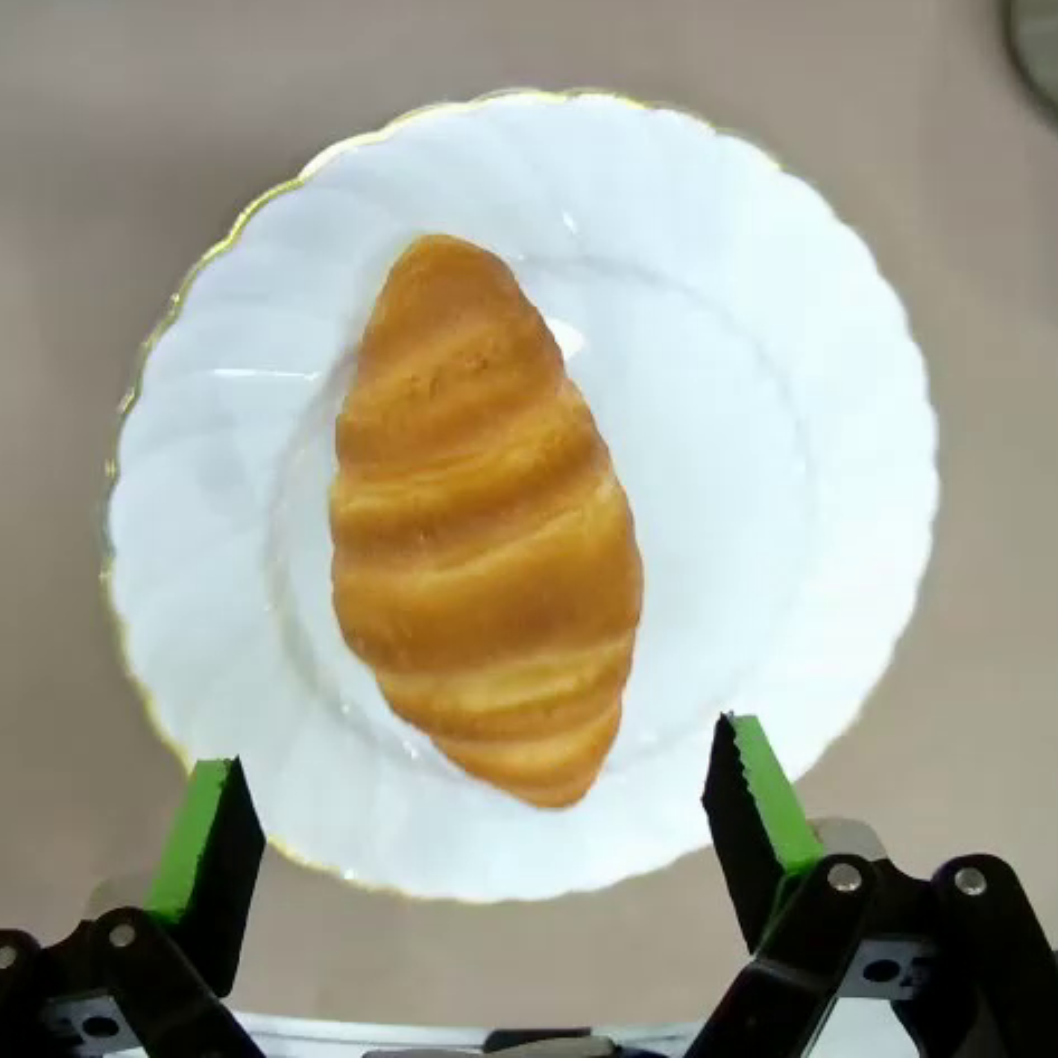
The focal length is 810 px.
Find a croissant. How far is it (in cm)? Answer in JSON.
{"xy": [484, 531], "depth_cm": 15.6}
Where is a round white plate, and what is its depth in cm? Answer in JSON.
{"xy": [748, 365], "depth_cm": 18.7}
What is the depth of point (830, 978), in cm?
7.1
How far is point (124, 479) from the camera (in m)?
0.177
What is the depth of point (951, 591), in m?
0.230
